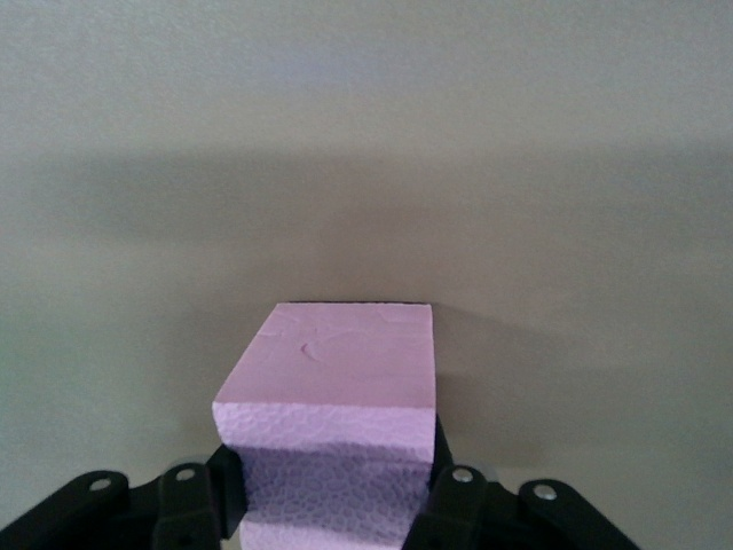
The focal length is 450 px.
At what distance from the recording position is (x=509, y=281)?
16.1 centimetres

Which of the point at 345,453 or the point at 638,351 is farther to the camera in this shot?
the point at 638,351

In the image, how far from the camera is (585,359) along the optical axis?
17.1cm

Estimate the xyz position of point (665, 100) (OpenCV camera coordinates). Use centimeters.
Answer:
(8.8, -5.3, 13.1)

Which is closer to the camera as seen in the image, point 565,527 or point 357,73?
point 565,527

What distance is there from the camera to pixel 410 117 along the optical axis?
14.1 centimetres

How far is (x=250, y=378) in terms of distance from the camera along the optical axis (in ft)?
0.418

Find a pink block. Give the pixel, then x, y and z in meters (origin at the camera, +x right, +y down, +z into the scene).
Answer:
[331, 401], at (-0.010, 0.032, 0.117)

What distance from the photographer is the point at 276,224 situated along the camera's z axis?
0.531 ft

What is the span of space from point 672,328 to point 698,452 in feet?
0.212

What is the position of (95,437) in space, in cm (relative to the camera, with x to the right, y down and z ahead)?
(-13.9, 7.9, 22.2)

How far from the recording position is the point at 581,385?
17.6 cm

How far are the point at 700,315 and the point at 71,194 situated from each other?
0.236 metres

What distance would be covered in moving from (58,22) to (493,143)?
144 millimetres

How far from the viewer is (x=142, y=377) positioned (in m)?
0.201

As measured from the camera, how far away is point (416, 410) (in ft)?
0.371

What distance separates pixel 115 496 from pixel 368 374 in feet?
0.225
